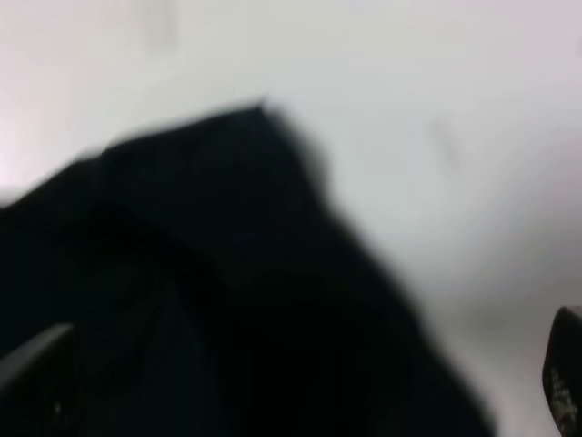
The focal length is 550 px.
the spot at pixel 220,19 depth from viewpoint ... 10.5 in
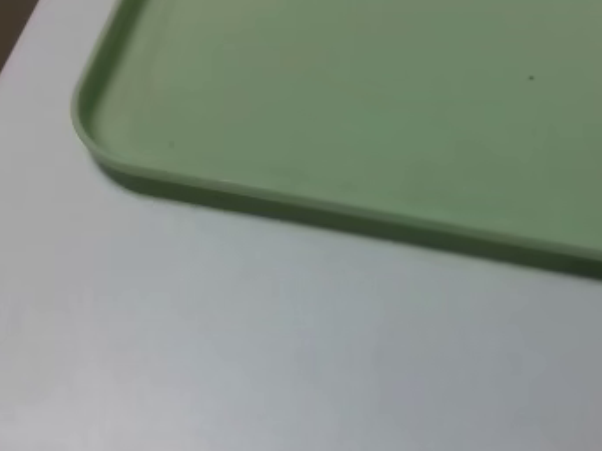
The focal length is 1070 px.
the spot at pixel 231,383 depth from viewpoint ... 14.9 in
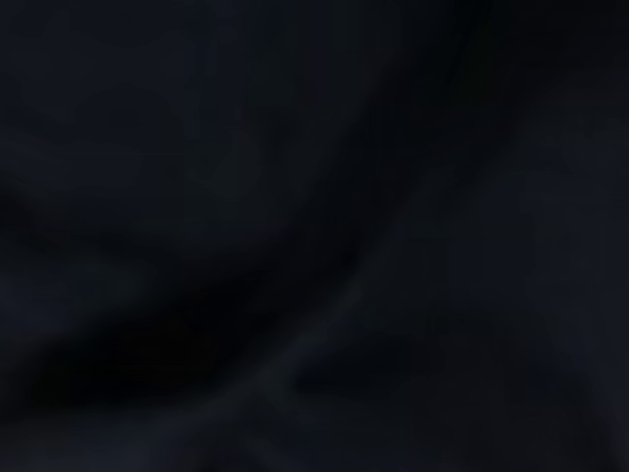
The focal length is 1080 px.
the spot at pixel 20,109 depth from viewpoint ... 11.3 in
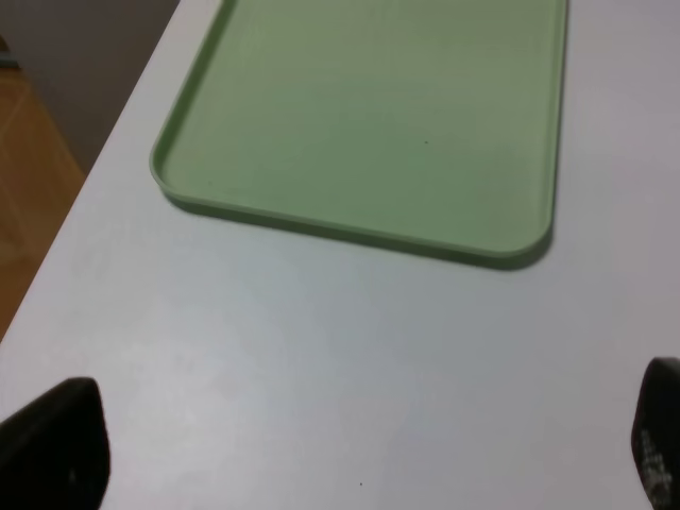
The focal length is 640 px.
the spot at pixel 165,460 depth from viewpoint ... 13.4 in
